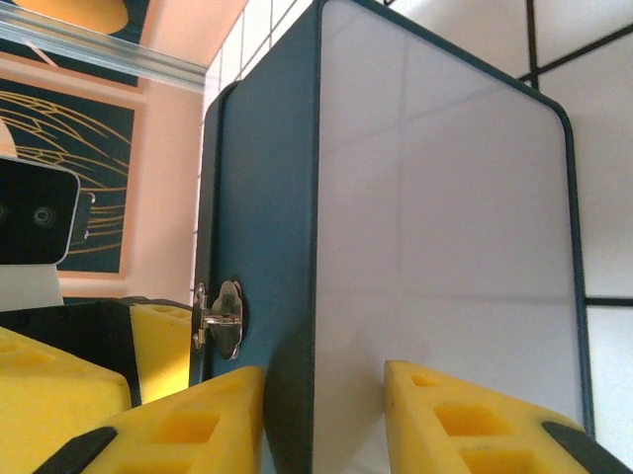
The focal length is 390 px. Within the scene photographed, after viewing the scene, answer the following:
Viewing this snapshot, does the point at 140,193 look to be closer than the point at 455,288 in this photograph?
No

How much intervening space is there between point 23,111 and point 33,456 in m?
0.736

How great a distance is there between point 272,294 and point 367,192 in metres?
0.033

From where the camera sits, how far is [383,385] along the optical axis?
8.9cm

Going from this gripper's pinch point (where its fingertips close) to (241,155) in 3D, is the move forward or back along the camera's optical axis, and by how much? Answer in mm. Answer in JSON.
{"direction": "forward", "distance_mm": 21}

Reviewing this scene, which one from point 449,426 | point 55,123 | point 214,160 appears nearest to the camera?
point 449,426

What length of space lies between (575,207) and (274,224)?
5.00 inches

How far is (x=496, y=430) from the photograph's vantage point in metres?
0.066

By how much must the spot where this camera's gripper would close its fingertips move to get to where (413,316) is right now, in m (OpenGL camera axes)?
(0.023, 0.015, -0.006)

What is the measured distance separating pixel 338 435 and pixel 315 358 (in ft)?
0.055

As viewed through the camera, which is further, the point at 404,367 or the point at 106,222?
the point at 106,222

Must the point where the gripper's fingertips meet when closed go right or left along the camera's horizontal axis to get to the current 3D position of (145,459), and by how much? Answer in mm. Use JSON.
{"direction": "left", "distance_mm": 27}

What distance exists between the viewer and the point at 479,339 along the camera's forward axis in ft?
0.375

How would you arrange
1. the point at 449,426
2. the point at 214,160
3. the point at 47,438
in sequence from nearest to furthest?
1. the point at 449,426
2. the point at 47,438
3. the point at 214,160

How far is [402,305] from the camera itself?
3.82 inches

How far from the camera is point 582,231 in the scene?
15.0 centimetres

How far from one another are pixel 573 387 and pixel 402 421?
105mm

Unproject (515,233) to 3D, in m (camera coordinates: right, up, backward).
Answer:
(0.067, 0.003, -0.131)

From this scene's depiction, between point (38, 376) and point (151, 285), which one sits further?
point (151, 285)

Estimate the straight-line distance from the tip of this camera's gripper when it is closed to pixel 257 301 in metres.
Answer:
0.026

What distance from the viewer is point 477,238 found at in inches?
4.70

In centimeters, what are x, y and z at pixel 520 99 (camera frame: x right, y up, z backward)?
(7.5, 5.2, -14.1)

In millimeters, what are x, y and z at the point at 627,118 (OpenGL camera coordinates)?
(113, 44, -141)

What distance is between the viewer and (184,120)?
758mm

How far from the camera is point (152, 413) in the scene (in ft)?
0.225

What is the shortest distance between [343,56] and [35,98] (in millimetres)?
756

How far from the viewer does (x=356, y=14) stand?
0.318 feet
